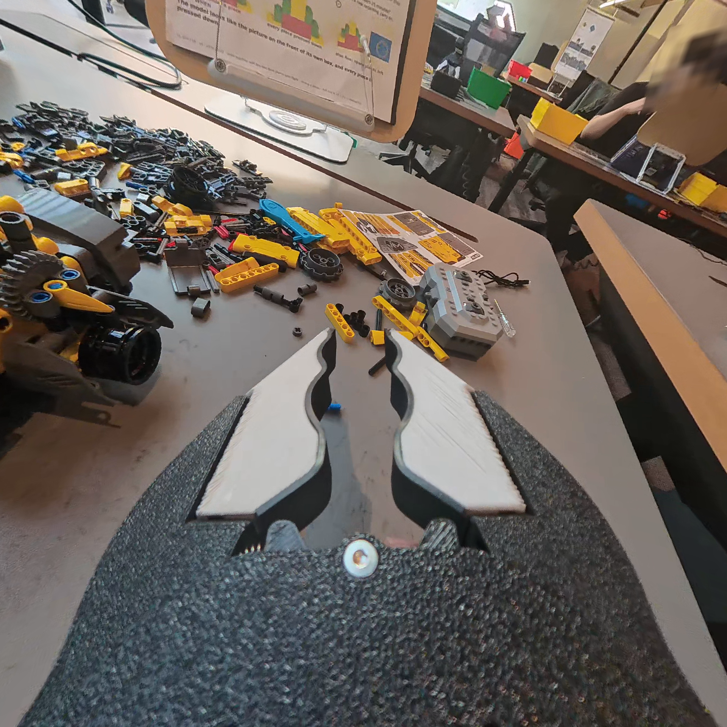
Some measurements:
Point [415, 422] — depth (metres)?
0.085 m

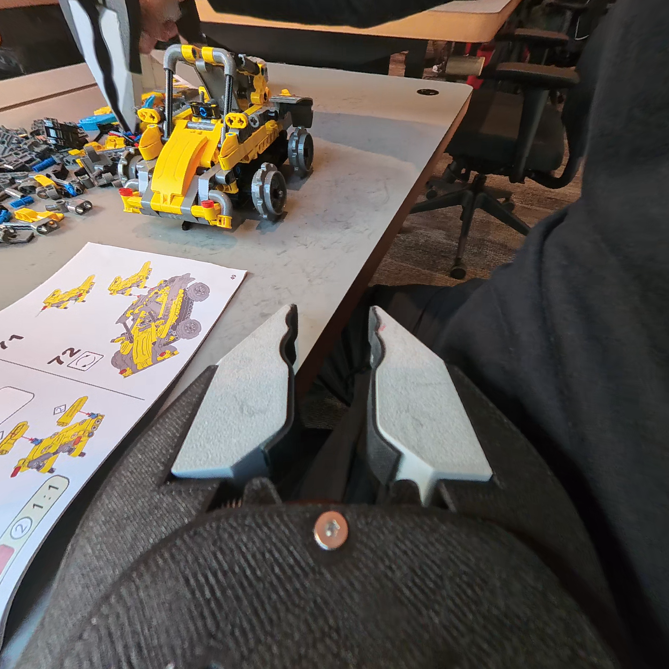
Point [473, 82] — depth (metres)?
1.106 m

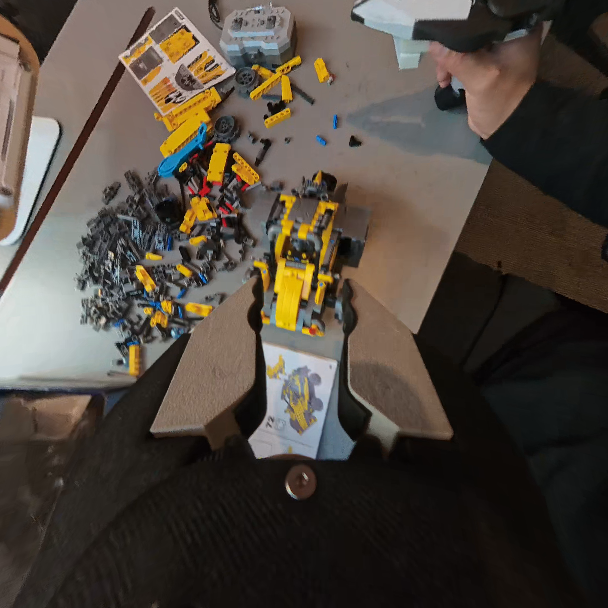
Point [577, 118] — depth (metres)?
0.246 m

